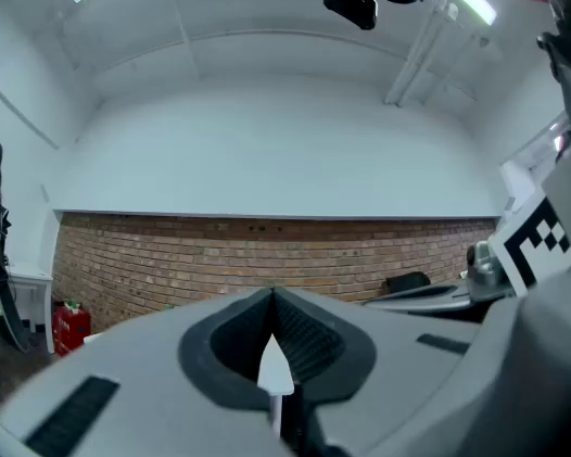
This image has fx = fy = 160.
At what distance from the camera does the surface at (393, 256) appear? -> around 112.1 cm
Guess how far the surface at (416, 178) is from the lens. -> around 116.6 cm
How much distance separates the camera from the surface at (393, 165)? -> around 116.4 cm
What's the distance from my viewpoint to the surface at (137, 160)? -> around 97.4 cm
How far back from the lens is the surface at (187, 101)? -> around 116.7 cm
